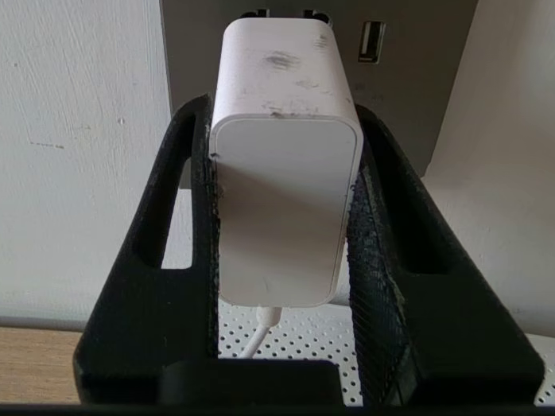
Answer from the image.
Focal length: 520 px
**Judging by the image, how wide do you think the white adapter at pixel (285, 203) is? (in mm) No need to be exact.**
About 30 millimeters, judging by the image.

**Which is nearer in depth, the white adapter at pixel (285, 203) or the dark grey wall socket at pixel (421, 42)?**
Going with the white adapter.

